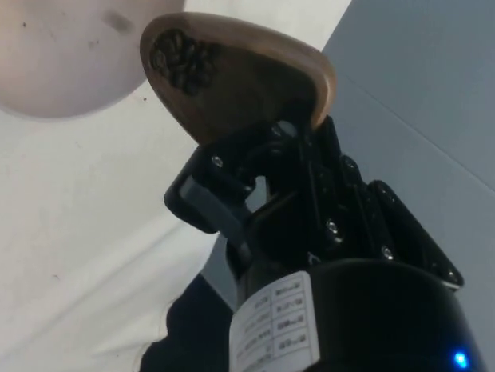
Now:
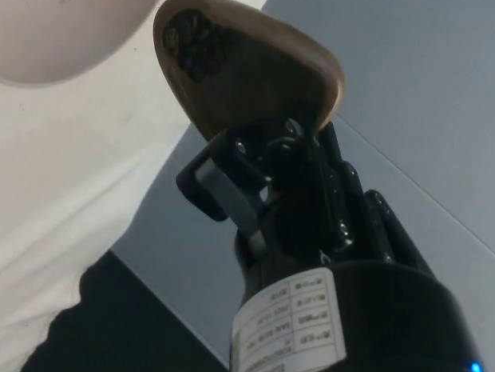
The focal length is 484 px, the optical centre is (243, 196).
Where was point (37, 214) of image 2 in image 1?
[110, 246]
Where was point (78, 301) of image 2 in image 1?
[166, 334]
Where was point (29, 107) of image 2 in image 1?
[84, 145]
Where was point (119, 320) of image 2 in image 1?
[219, 358]
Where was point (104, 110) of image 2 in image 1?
[163, 147]
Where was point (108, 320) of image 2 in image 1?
[209, 357]
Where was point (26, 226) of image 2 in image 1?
[100, 257]
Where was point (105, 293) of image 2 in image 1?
[207, 330]
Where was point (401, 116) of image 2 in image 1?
out of view
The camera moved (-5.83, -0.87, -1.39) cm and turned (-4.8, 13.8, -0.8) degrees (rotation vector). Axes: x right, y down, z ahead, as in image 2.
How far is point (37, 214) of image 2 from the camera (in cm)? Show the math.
Same point in image 1: (110, 246)
Lens distortion: small
Without the rotation = (110, 246) rotated by (4.8, -13.8, 0.8) degrees = (-27, 205)
Parallax in x = -27 - 37 = -64 px
Pixels from centre = -27 - 243 = -270 px
Depth = (focal length × move right - pixels from centre × move ahead) / parallax = (484 × (-5.83) - (-270) × (-1.39)) / (-64) = (-2821.72 - 375.3) / (-64) = -3197.02 / (-64) = 50.0 cm
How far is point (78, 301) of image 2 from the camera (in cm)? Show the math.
Same point in image 1: (166, 334)
Lens distortion: small
Without the rotation = (166, 334) rotated by (4.8, -13.8, 0.8) degrees = (40, 297)
Parallax in x = 40 - 78 = -38 px
Pixels from centre = 40 - 243 = -203 px
Depth = (focal length × move right - pixels from centre × move ahead) / parallax = (484 × (-5.83) - (-203) × (-1.39)) / (-38) = (-2821.72 - 282.17) / (-38) = -3103.89 / (-38) = 81.7 cm
